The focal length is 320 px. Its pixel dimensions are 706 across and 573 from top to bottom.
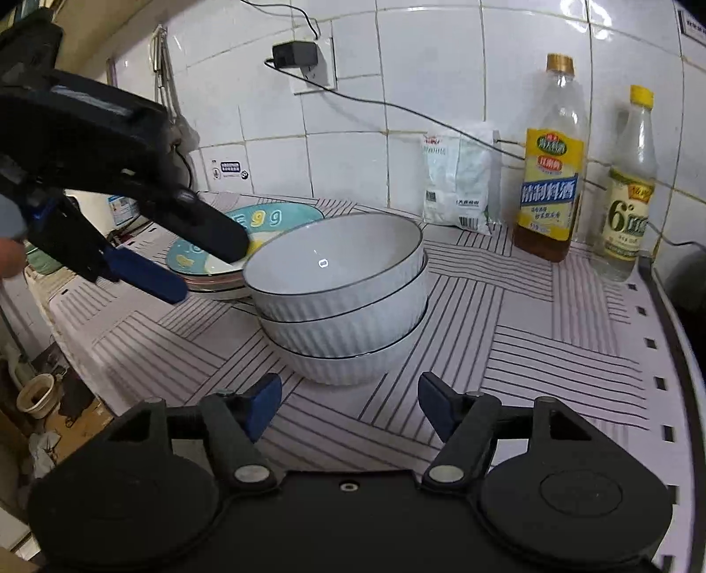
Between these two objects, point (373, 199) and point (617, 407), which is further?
point (373, 199)

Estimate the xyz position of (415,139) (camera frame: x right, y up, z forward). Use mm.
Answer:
(102, 252, 447)

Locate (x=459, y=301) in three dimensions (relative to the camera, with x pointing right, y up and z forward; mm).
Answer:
(110, 4, 314)

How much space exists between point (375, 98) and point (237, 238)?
429mm

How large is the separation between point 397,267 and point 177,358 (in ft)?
0.756

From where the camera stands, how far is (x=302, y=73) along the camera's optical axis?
44.6 cm

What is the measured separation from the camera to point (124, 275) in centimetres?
15.8

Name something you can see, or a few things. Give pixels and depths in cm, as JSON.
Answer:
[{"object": "white bag", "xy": [459, 176], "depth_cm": 39.7}]

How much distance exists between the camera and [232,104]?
21.56 inches

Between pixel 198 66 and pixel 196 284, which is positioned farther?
pixel 198 66

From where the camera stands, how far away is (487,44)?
1.009ft

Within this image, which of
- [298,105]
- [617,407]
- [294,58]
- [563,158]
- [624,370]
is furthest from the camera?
[298,105]

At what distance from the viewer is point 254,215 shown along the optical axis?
45.4 cm

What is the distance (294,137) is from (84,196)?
461 millimetres

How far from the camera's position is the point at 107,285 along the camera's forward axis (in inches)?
16.65

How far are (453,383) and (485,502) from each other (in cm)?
19.9

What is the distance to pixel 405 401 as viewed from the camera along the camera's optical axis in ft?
0.741

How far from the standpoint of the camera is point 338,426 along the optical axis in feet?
0.702
